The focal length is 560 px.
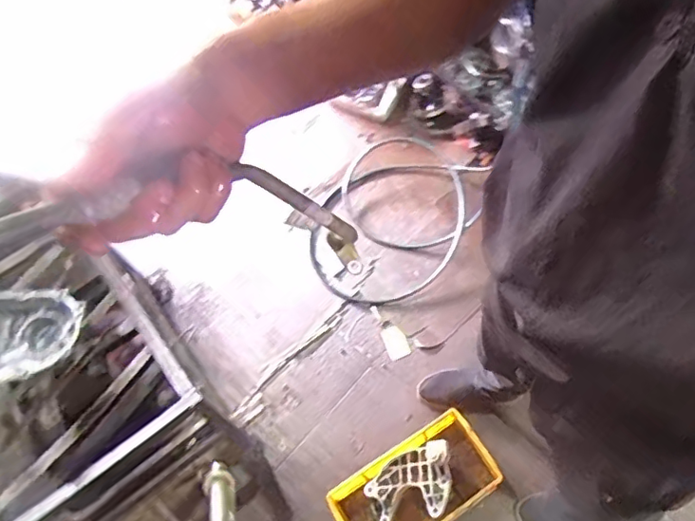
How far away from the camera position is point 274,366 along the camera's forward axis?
145.8cm

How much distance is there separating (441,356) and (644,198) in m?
1.138

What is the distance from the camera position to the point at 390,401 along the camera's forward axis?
52.62 inches

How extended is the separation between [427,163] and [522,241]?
1.307 metres

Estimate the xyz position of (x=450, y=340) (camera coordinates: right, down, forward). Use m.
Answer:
(0.263, 0.202, 1.369)

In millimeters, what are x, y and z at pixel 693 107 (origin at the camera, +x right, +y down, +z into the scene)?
(140, -62, 207)

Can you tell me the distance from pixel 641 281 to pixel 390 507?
1020 mm

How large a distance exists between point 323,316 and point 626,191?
125.8 cm

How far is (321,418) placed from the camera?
1373 mm

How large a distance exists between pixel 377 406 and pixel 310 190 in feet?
2.261

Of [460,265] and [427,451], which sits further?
[460,265]

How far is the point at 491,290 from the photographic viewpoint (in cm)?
80.6

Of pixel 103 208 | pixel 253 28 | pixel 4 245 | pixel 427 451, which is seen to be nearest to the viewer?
pixel 103 208

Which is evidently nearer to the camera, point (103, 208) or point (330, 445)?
point (103, 208)

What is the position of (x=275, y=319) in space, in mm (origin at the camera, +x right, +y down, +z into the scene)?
(-182, 163, 1560)

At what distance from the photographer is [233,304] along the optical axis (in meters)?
1.538

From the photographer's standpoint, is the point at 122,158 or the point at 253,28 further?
the point at 253,28

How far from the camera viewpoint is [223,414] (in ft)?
4.733

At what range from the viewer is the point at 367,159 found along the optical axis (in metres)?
1.676

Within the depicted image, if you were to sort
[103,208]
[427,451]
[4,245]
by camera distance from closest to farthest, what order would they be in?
[103,208] < [427,451] < [4,245]

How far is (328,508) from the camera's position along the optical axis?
1.252 meters

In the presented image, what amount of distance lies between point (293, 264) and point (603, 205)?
1363 millimetres

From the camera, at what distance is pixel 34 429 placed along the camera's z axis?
4.622 ft
